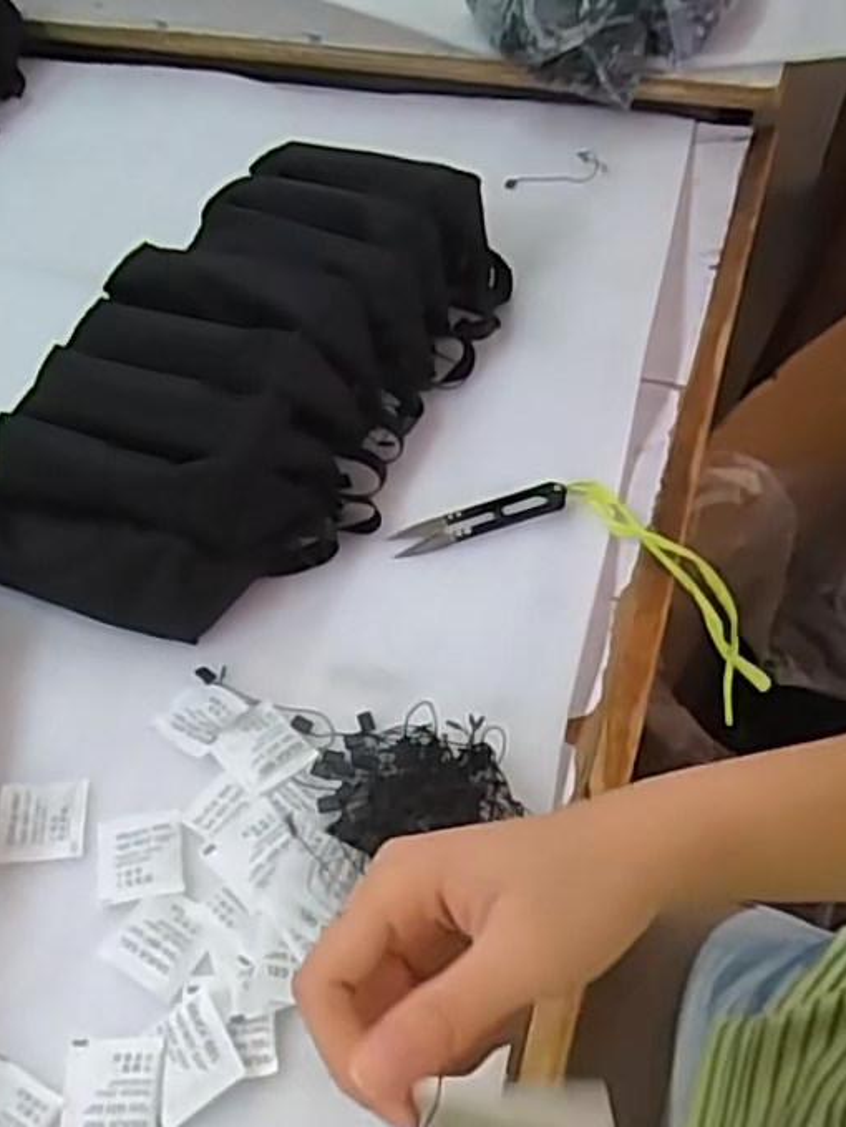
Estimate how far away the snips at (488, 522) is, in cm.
56.8
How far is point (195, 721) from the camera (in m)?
0.496
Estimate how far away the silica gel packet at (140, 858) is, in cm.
45.9
